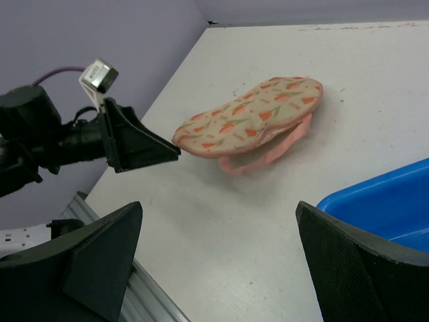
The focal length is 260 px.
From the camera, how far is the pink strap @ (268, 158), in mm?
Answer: ~488 millimeters
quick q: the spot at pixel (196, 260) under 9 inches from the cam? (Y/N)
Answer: N
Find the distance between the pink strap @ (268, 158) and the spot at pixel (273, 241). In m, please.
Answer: ~0.149 meters
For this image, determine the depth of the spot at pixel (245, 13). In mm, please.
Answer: ~802 millimeters
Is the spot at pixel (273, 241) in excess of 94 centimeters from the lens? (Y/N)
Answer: N
